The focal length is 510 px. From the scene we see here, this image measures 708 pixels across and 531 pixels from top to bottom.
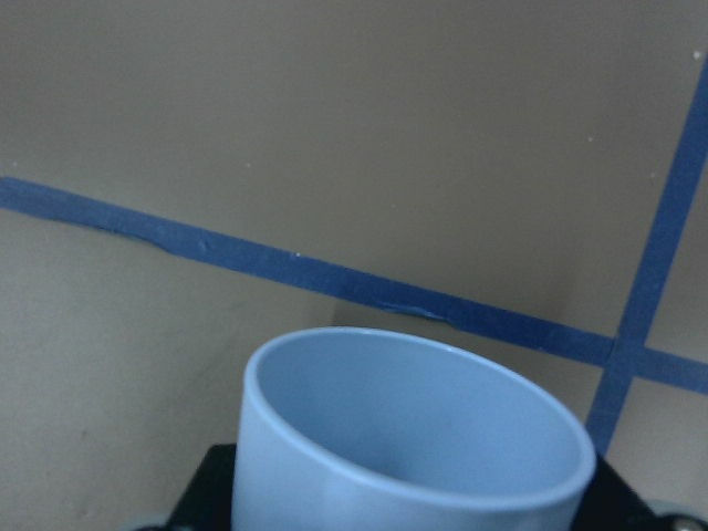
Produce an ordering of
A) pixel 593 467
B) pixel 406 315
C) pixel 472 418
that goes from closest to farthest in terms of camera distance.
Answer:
pixel 593 467
pixel 472 418
pixel 406 315

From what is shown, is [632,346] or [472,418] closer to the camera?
[472,418]

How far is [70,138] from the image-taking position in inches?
5.81

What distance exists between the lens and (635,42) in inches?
5.82

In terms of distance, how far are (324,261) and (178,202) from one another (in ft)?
0.151

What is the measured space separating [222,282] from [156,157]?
0.041 metres

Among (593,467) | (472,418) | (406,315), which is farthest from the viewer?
(406,315)

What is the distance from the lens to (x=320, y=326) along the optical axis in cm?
15.7

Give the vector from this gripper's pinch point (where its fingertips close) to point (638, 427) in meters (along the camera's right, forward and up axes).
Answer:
(0.078, 0.003, 0.006)

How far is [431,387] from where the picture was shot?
0.467 ft

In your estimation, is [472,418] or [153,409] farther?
[153,409]

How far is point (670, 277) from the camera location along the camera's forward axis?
6.19 inches

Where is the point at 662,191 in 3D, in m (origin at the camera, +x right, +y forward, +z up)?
(0.092, 0.154, 0.023)

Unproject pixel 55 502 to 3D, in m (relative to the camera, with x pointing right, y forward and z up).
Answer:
(-0.095, 0.162, -0.075)

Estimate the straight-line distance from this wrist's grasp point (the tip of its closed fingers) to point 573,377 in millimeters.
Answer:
61

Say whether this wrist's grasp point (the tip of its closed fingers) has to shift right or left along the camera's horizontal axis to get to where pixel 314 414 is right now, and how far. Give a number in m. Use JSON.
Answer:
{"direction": "left", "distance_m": 0.023}

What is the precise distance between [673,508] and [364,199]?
0.143 metres

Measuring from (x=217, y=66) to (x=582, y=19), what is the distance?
0.105m

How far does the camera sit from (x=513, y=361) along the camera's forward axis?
0.523 ft

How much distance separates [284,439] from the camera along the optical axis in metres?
0.095

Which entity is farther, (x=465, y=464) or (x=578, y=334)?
(x=578, y=334)

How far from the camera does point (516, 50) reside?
0.147m

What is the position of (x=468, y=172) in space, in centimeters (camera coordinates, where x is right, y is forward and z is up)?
(3.3, 15.2, 2.8)

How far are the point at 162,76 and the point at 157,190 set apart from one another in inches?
1.27

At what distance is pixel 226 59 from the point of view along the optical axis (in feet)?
0.478

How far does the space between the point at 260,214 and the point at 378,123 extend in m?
0.044
